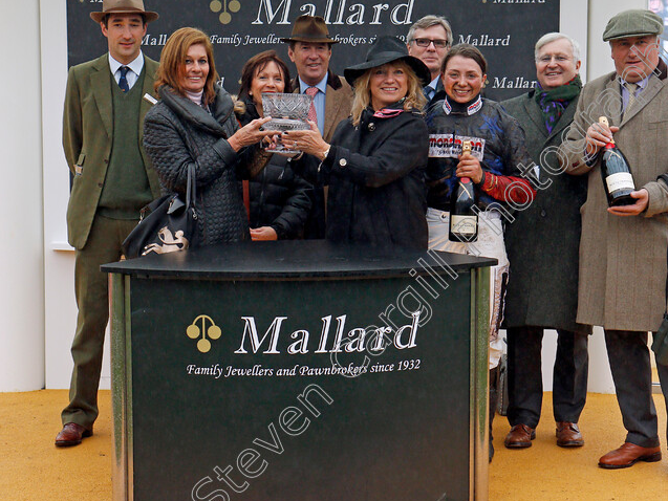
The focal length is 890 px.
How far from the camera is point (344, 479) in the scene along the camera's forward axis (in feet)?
10.9

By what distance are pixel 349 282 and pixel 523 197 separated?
1.38 m

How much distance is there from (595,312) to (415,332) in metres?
1.27

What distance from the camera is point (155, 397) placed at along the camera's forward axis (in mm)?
3348

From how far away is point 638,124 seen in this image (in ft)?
13.6

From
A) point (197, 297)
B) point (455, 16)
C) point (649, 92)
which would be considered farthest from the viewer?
point (455, 16)

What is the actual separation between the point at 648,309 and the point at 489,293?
995 mm

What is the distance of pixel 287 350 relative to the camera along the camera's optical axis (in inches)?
129

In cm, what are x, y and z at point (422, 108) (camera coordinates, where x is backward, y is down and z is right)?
(-419, -67, 41)

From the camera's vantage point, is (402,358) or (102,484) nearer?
(402,358)

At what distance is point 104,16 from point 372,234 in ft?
6.23

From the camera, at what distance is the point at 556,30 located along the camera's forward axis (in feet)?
19.1

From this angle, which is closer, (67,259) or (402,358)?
(402,358)

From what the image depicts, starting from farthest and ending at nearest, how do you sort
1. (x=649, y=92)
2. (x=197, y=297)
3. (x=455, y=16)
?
(x=455, y=16), (x=649, y=92), (x=197, y=297)

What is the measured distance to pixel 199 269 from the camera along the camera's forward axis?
3.22 m

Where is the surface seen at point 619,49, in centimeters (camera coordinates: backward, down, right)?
(-417, -94, 133)

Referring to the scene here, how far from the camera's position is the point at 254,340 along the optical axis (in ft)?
10.7

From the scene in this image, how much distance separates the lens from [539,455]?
455cm

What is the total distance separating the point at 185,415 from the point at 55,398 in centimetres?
282

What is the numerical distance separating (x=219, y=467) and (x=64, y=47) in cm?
361

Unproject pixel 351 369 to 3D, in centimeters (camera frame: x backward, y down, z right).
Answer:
(-332, 44, 7)

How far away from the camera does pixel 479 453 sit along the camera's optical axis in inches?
138

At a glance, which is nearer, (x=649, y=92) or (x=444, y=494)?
(x=444, y=494)
